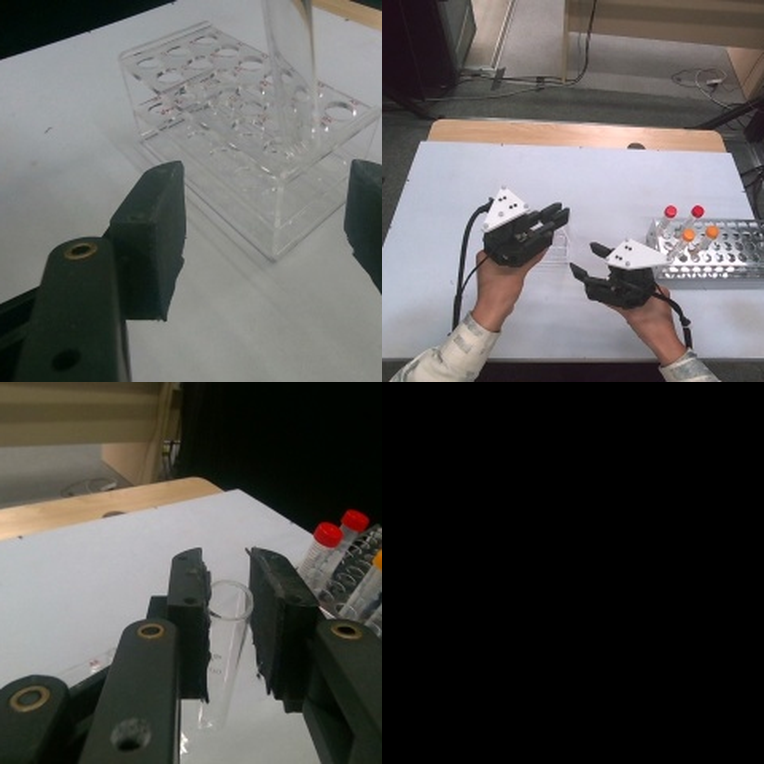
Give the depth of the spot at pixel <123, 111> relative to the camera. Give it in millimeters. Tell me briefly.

Somewhere near 324 millimeters.

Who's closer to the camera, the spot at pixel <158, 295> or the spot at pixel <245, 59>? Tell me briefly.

The spot at pixel <158, 295> is nearer the lens.

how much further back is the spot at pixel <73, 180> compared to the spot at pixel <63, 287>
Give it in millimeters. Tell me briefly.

206 millimeters, approximately.

